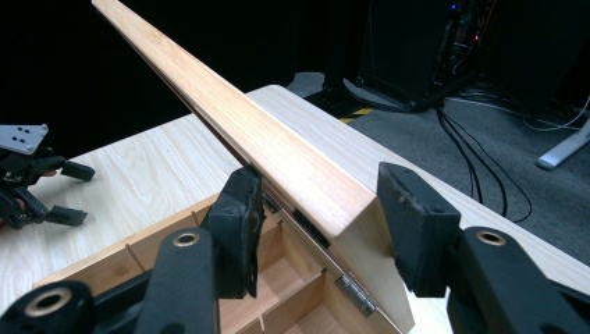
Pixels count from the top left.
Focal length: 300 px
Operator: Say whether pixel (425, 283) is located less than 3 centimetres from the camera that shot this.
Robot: No.
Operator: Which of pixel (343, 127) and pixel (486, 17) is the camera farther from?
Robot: Pixel (486, 17).
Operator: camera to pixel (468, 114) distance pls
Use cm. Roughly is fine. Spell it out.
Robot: One hundred seventy centimetres.
